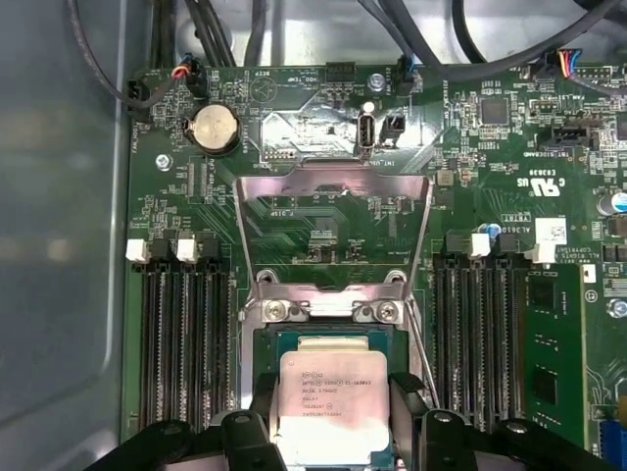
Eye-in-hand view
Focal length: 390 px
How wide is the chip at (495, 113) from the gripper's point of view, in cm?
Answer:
1.2 centimeters
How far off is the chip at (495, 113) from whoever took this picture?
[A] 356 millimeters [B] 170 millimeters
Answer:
B
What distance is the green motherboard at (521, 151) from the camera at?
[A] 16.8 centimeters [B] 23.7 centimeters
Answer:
A
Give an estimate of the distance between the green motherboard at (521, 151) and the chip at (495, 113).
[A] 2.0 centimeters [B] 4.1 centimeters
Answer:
A
